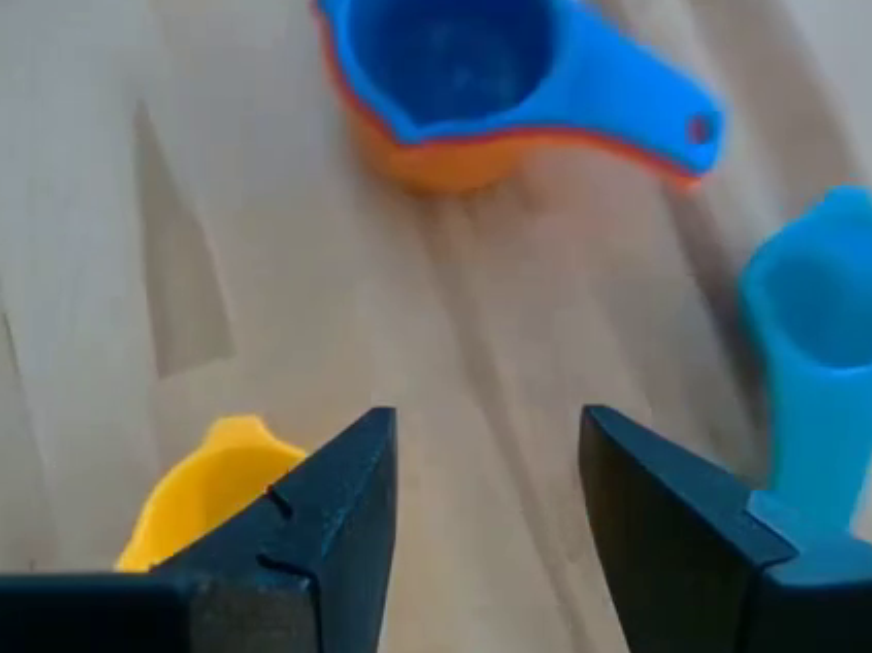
Would a small pan to the right move the blue cup at (835, 285) closer to the edge of the picture?
1: no 2: yes
1
As the camera sees it, on which side, left or right, is the yellow cup at (240, 460) free to be touched without a sideways swipe also catching the blue cup at (835, 285)?
1: left 2: right
1
